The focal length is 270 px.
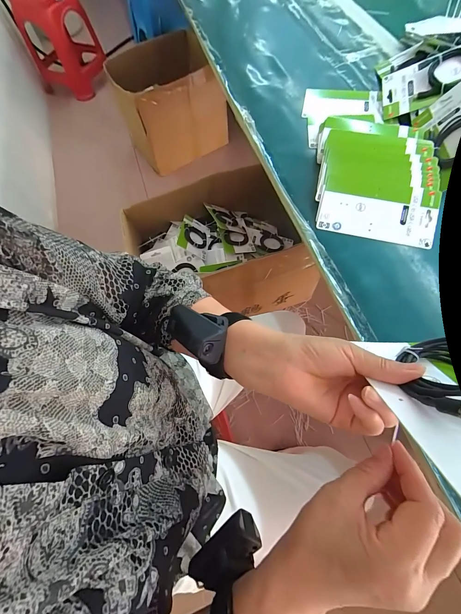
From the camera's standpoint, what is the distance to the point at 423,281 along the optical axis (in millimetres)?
417

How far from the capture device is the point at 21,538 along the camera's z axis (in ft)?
0.455

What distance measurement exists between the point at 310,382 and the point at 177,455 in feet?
0.542

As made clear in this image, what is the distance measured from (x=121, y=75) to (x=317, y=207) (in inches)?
74.39

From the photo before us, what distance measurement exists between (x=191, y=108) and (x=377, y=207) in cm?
139.2

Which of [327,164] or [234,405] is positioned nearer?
[327,164]

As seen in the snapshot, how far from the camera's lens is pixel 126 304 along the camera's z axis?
291 millimetres

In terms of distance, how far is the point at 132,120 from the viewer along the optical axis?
51.63 inches

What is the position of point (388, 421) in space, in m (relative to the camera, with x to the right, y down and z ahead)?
(0.124, 0.090, 0.216)

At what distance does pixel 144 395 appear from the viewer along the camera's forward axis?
0.246 metres

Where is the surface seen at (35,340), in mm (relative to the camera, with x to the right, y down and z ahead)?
(-119, 21, 168)

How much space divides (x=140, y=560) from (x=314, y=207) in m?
0.509

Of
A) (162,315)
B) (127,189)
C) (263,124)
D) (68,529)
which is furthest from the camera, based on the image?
(127,189)

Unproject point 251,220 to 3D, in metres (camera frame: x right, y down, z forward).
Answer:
(0.076, -0.319, 1.014)

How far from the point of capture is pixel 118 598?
172mm

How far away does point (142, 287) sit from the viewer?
31.5cm

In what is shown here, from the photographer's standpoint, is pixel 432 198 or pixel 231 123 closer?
pixel 432 198

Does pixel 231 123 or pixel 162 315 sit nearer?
pixel 162 315

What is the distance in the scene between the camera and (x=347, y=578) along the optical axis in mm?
168

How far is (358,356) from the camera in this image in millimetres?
229

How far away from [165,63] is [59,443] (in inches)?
81.84

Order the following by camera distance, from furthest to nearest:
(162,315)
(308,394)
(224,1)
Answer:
(224,1) > (162,315) > (308,394)

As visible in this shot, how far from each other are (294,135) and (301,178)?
11.8 centimetres
